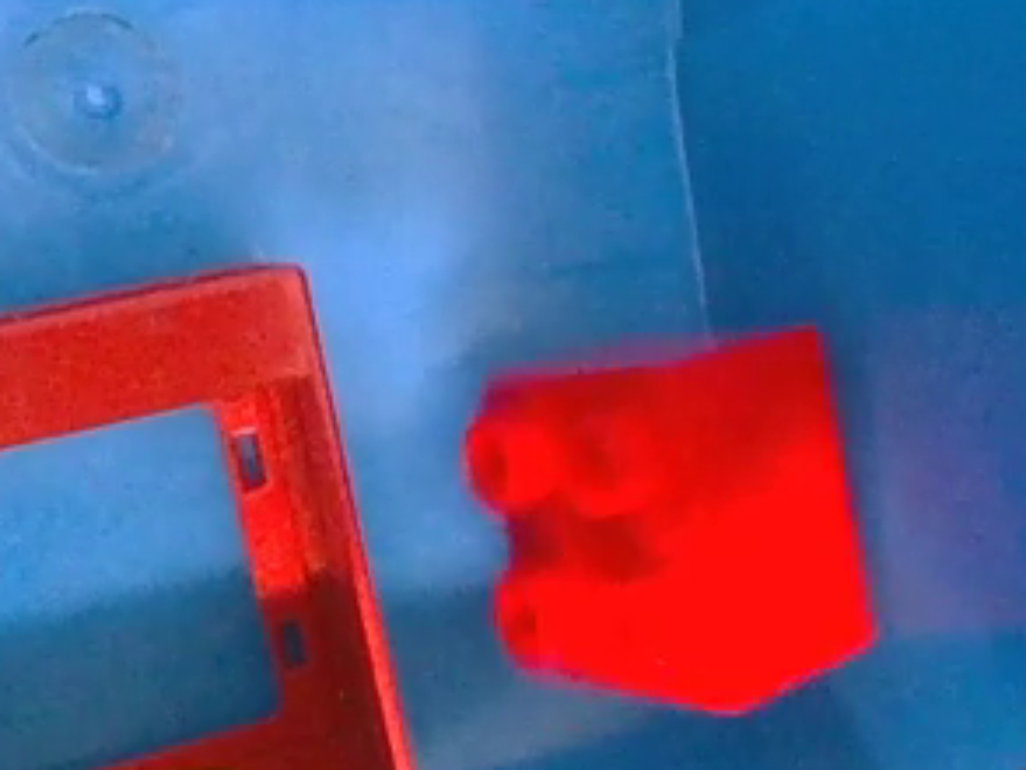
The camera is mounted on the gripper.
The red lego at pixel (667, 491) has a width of 3 centimeters.
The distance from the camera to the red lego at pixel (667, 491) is 13 centimeters.
